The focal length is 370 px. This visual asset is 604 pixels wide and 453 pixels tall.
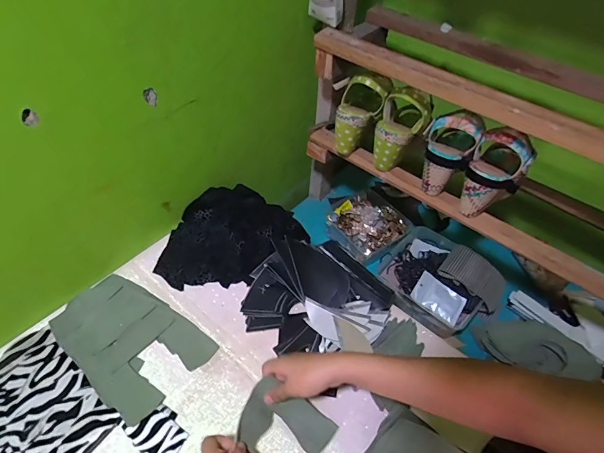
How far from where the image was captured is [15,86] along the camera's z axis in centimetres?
40.2

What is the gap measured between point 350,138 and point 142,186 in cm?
37.0

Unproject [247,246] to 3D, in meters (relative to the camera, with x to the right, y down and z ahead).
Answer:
(-0.095, 0.036, 0.649)

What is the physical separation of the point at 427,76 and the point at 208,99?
35.5cm

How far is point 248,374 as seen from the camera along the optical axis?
546 millimetres

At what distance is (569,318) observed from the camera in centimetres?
75.4

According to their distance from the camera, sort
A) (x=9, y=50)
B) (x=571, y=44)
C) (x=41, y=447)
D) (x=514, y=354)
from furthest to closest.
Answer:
(x=514, y=354) > (x=571, y=44) > (x=41, y=447) > (x=9, y=50)

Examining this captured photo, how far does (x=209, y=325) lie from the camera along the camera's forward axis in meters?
0.600

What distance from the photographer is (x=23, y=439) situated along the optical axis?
0.467 meters

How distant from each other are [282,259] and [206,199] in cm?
20.9

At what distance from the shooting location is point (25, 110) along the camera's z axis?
0.415 m

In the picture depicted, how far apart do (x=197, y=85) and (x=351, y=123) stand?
26.7 cm

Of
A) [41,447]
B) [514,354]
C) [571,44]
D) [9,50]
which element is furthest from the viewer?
[514,354]

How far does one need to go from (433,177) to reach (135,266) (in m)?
0.550

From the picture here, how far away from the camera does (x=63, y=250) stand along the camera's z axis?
539 mm

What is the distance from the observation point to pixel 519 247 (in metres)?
0.590

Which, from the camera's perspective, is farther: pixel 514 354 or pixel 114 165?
pixel 514 354

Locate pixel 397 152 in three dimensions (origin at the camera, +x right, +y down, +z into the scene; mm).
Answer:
(168, -131, 646)

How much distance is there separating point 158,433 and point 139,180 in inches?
14.46

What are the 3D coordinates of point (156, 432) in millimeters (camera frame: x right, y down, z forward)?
(-193, 273, 487)

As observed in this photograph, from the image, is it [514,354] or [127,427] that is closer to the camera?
[127,427]

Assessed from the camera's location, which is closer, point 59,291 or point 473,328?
point 59,291

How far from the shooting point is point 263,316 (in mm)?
592
